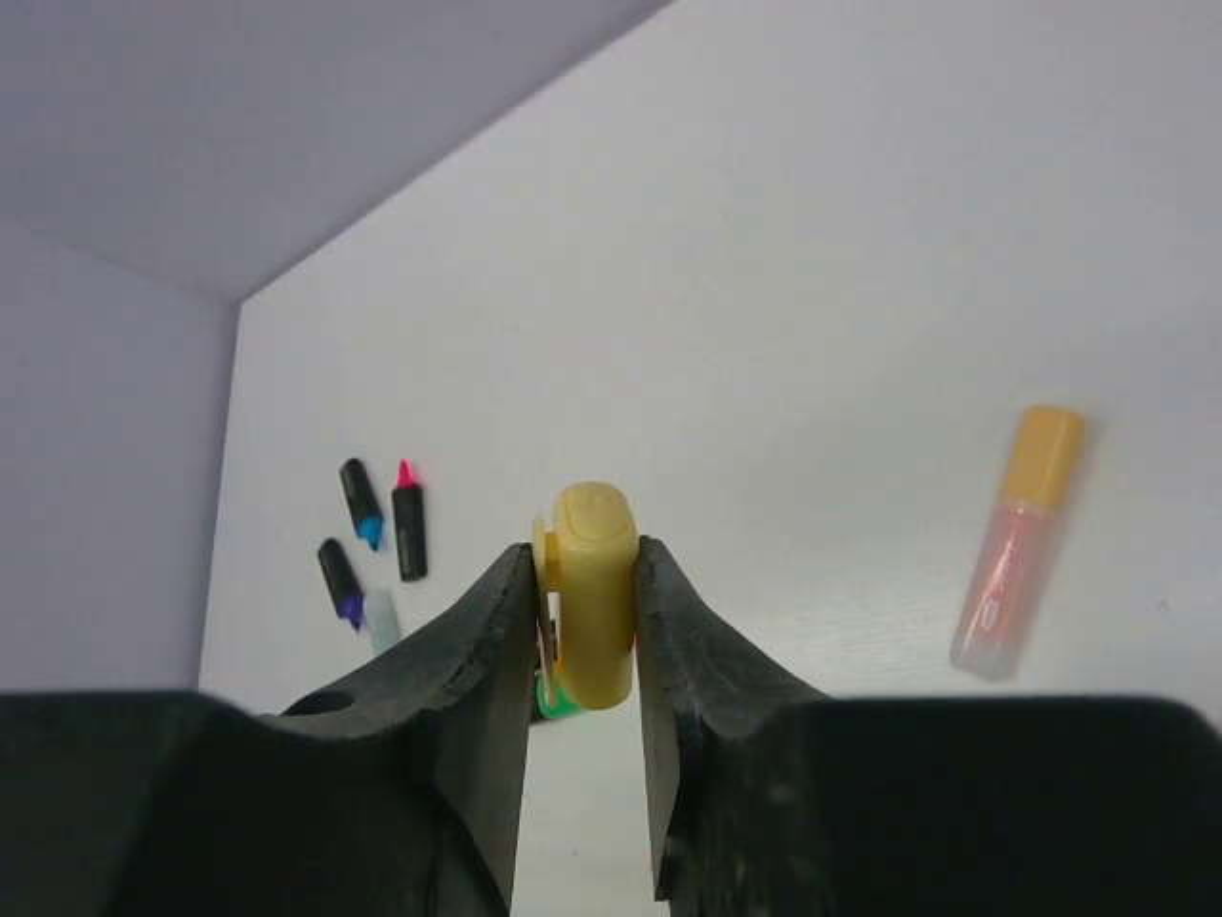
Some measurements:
longest side of the capped peach highlighter = 11 cm
distance between the peach cap @ column 1047, row 449 and the capped peach highlighter @ column 1018, row 545 = 4 cm
the peach cap distance to camera = 31 cm
